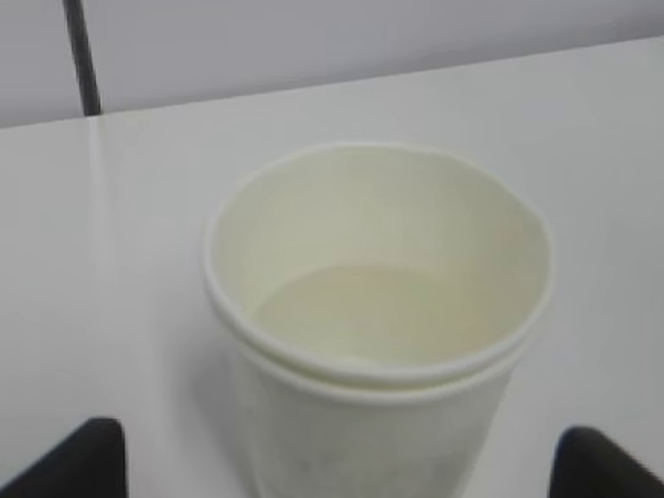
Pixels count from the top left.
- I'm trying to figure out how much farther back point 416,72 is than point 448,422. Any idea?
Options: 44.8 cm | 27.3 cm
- 27.3 cm
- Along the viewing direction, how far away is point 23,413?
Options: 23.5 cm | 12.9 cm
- 23.5 cm
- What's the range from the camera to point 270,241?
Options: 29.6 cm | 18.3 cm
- 18.3 cm
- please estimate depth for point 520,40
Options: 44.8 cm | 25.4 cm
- 44.8 cm
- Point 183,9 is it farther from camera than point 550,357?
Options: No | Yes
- Yes
